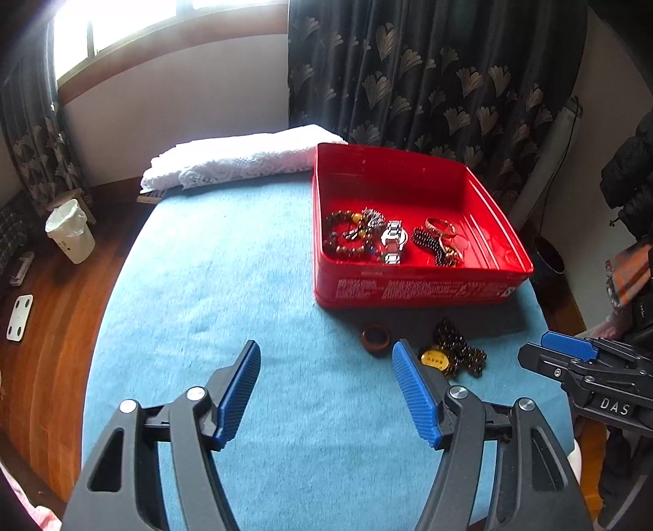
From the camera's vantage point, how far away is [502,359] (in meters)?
0.22

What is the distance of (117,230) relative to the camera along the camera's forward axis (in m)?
0.96

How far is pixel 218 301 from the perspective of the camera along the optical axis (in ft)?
0.77

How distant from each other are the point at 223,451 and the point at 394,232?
11.26 inches

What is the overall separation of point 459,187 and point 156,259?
1.524ft

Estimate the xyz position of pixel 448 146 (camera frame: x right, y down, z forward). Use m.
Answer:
(0.542, -0.587, 0.907)

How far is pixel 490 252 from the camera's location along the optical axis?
29.7 centimetres

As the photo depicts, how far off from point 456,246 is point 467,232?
47 millimetres

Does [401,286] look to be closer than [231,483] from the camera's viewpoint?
No

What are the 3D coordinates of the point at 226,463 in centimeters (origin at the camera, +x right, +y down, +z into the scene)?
(-7.9, 14.6, 14.6)

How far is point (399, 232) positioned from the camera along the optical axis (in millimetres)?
288

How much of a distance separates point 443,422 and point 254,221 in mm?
296

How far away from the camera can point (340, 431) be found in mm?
173

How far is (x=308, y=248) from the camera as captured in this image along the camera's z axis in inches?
11.18

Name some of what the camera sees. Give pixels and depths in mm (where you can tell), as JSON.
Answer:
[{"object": "watch", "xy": [393, 241], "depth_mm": 270}, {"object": "brown ring", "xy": [374, 336]}, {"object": "gold pendant", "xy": [435, 360]}, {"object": "red tin", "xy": [420, 286], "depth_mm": 216}, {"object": "blue-covered bench", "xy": [245, 253], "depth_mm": 271}]

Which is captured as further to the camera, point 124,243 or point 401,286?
point 124,243

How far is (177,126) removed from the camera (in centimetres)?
79.2

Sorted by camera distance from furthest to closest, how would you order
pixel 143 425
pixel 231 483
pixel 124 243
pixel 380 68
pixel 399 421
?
pixel 124 243
pixel 380 68
pixel 399 421
pixel 231 483
pixel 143 425
